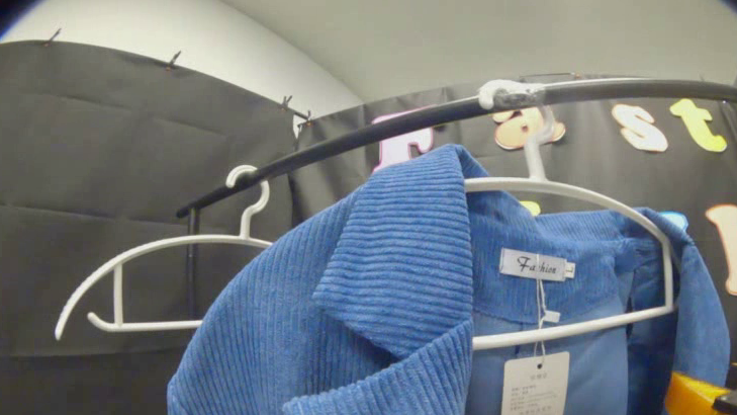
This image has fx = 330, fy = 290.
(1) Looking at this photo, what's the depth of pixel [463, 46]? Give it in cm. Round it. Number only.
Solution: 220
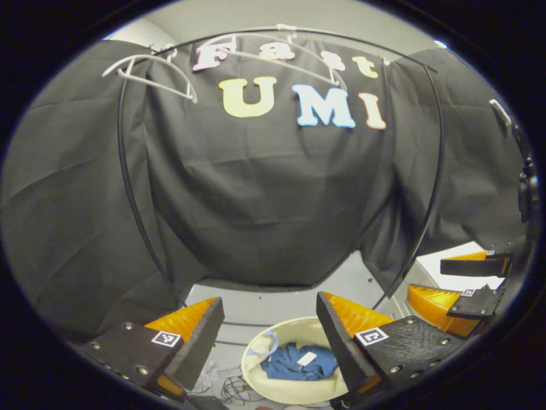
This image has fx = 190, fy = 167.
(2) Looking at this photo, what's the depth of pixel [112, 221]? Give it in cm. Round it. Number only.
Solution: 59
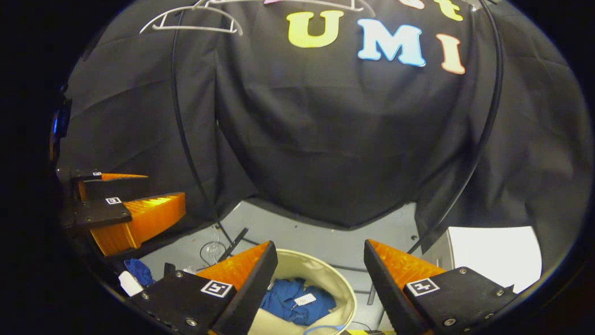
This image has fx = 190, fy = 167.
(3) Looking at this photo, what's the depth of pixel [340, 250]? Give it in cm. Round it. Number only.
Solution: 94
